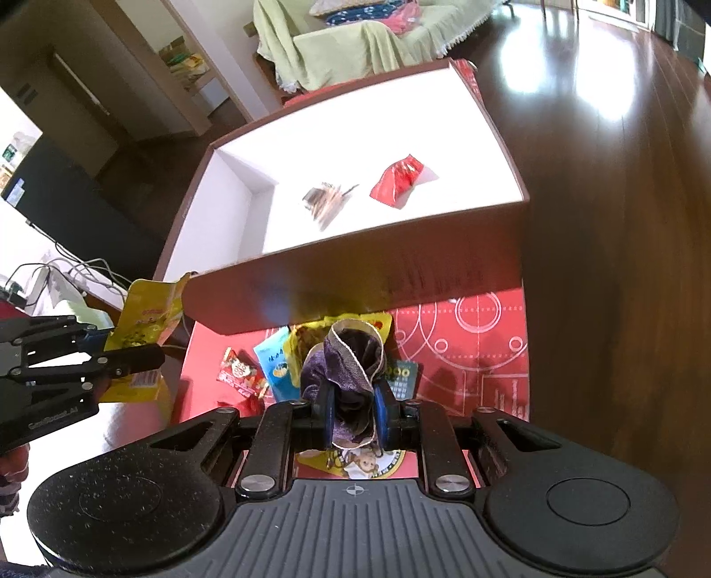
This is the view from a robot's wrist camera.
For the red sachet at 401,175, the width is 0.034 meters.
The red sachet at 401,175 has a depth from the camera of 0.359 meters.
